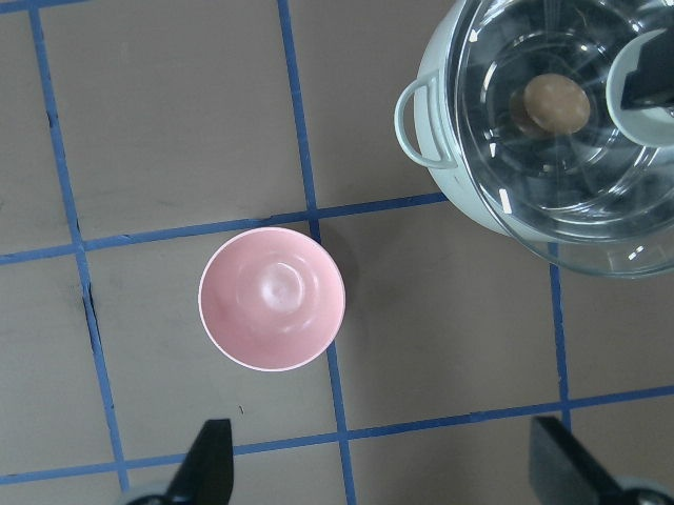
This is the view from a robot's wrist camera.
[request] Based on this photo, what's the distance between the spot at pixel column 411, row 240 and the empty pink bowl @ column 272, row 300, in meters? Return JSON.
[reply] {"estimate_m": 0.154}
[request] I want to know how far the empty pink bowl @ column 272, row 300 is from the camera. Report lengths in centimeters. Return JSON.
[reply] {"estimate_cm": 49.5}
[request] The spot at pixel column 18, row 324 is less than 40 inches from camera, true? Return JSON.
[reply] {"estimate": true}
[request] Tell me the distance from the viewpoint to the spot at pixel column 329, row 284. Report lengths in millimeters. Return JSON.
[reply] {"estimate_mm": 467}
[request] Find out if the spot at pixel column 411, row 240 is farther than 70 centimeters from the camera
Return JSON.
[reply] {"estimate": false}
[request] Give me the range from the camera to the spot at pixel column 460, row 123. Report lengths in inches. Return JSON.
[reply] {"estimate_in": 14.1}
